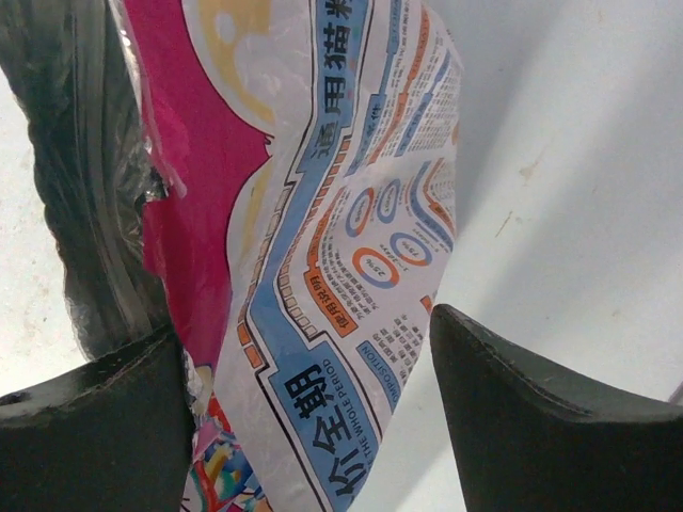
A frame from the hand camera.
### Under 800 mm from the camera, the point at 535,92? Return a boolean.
True

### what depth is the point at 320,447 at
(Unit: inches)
6.3 in.

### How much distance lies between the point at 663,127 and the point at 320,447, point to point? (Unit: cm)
40.1 cm.

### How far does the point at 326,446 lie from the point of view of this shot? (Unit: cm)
16.0 cm.

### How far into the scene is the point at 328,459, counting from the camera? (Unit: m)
0.160 m.

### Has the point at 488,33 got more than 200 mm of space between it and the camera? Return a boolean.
True

